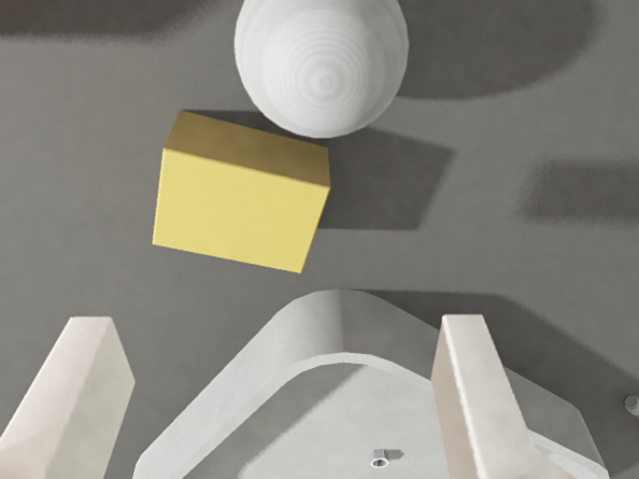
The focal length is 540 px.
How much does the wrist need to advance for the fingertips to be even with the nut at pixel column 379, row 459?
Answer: approx. 0.066 m
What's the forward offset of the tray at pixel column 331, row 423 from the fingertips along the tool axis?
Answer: approx. 0.071 m
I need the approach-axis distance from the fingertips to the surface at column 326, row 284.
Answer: approx. 0.075 m
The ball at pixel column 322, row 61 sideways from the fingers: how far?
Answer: right: 0.011 m
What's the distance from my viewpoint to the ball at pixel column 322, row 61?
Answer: approx. 0.115 m
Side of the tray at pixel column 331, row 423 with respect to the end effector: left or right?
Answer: right
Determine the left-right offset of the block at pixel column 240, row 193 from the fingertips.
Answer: left: 0.014 m
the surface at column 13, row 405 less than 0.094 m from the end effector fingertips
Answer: no
